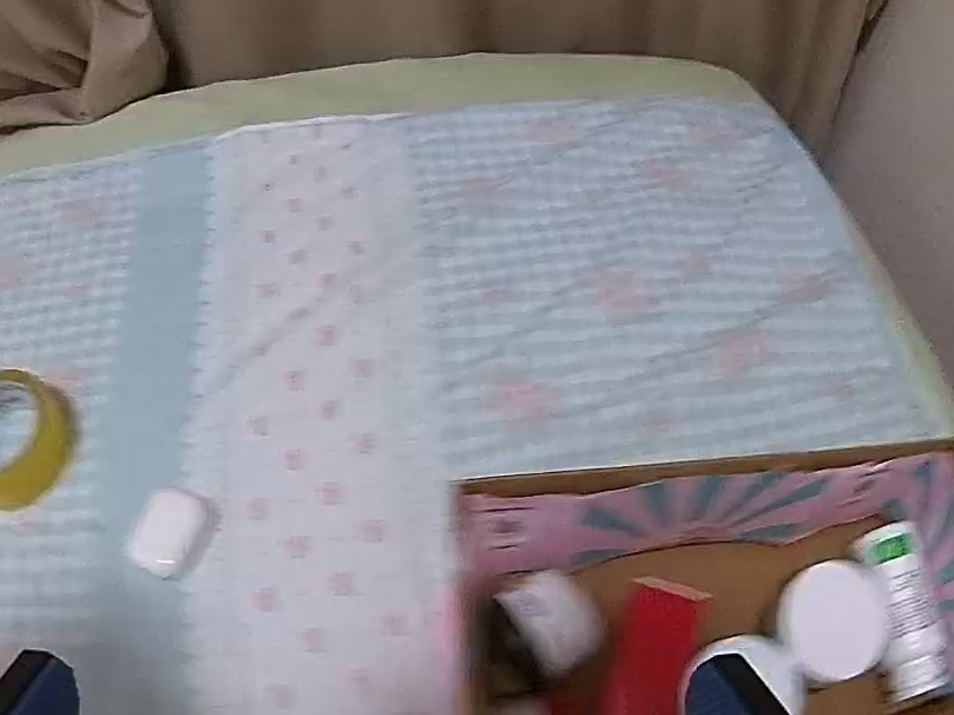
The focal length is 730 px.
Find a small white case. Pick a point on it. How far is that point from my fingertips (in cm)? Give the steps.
Where the fingertips would meet: pixel (380, 655), depth ≈ 12.9 cm
Small white case: pixel (171, 533), depth ≈ 44.3 cm
Ahead = object depth - fingertip depth = 44.3 - 12.9 = 31.4 cm
Right of the fingertips ≈ -12.9 cm
Down from the fingertips ≈ 1.3 cm
Straight-line distance = √(ahead² + right² + down²) = √(31.4² + (-12.9)² + 1.3²) = 34.0 cm
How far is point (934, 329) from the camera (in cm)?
62.2
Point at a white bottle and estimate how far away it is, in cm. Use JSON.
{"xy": [906, 604], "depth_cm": 33.0}
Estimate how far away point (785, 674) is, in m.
0.327
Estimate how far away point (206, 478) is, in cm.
46.5
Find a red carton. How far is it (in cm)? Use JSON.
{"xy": [646, 687], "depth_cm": 33.9}
